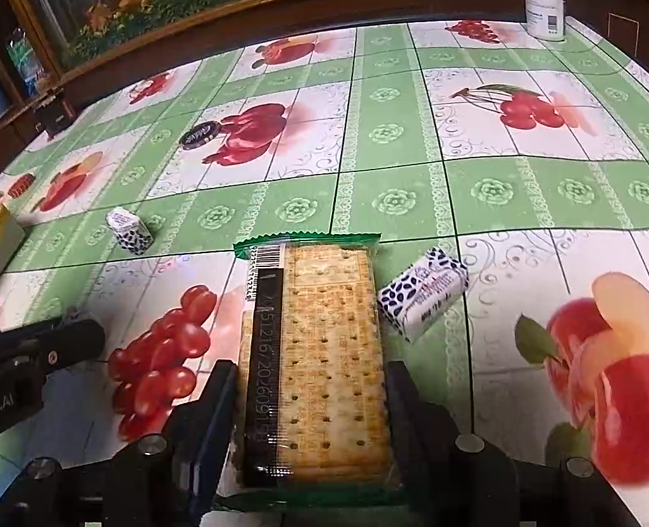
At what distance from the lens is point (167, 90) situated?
0.421 m

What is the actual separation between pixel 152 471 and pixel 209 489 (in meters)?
0.013

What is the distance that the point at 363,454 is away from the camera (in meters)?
0.095

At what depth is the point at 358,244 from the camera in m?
0.149

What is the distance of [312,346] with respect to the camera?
0.118 metres

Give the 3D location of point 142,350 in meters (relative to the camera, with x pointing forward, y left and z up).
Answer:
(0.164, 0.085, -0.041)

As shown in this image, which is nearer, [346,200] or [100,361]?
[100,361]

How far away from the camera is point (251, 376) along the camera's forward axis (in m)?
0.113

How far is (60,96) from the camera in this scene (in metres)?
0.445

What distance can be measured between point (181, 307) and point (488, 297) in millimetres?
137

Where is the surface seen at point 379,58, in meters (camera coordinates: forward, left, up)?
(0.330, -0.054, 0.193)

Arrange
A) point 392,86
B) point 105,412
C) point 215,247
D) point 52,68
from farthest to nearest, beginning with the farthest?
point 52,68 > point 392,86 > point 215,247 > point 105,412

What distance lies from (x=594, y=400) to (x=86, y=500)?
0.153 meters

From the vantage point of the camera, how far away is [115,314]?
0.603 ft

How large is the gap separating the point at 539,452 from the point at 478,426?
0.024 meters

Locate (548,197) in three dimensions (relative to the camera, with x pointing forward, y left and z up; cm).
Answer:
(17.4, -11.5, 3.4)

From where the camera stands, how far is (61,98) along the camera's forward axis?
1.471 ft

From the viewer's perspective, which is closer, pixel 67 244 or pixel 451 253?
pixel 451 253

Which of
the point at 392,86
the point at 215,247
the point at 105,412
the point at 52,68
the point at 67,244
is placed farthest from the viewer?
the point at 52,68

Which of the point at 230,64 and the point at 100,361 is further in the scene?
the point at 230,64

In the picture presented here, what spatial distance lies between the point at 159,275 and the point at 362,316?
12.4 centimetres

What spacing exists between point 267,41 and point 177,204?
0.317 meters

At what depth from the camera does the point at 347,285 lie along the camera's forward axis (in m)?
0.133
